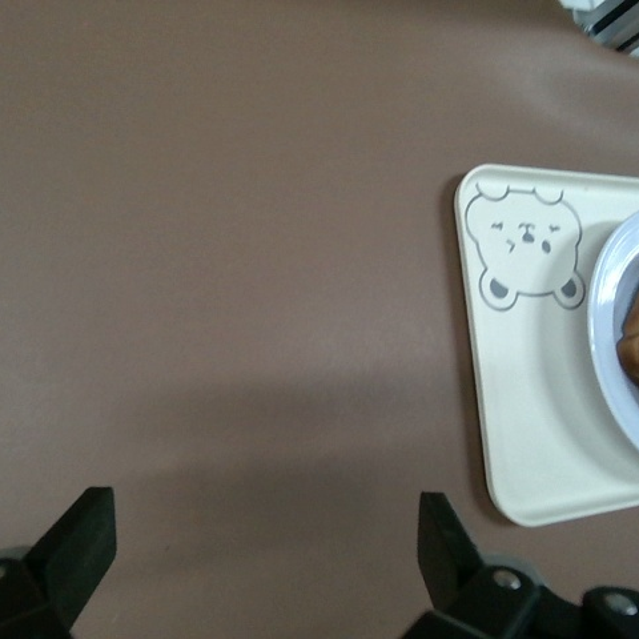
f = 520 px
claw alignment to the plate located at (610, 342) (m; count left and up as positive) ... (-0.256, 0.027)
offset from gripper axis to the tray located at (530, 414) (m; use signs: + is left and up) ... (-0.182, -0.024)
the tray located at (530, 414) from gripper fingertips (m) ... 0.286
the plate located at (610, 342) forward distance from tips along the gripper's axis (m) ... 0.247
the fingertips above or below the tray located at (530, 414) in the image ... below
